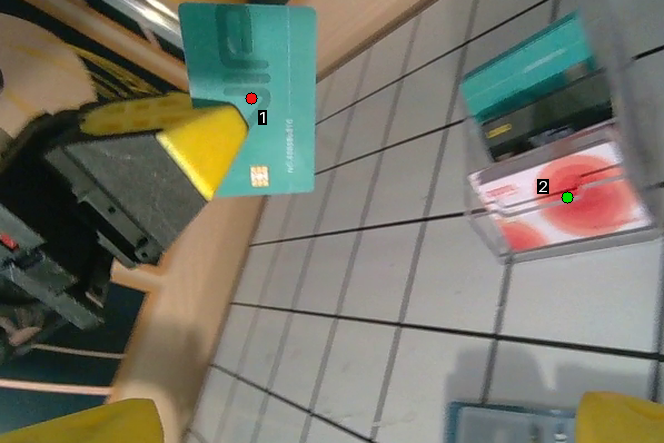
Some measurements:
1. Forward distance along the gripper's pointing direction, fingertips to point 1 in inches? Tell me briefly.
5.3 inches in the pointing direction.
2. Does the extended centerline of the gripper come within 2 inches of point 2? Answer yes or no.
no
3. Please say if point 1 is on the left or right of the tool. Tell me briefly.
Left, as far as I can tell.
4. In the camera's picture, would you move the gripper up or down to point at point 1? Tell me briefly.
Up, in the image.
